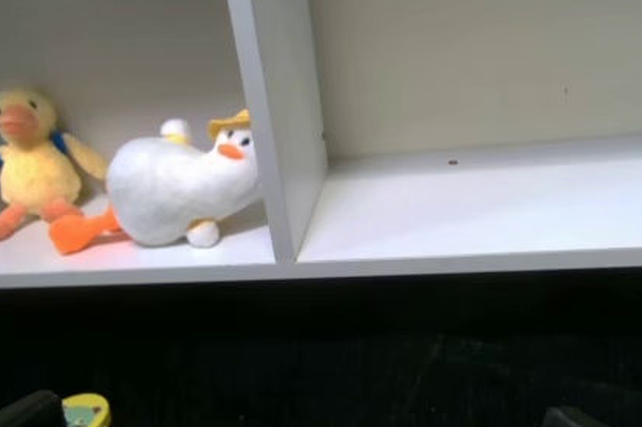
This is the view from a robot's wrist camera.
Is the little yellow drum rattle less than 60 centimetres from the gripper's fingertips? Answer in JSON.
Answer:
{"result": true}
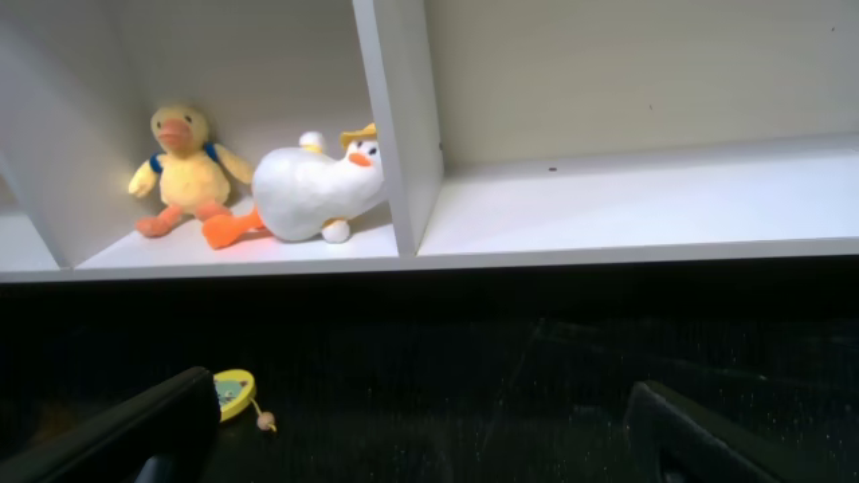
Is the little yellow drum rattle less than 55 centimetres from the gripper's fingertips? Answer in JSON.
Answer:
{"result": true}
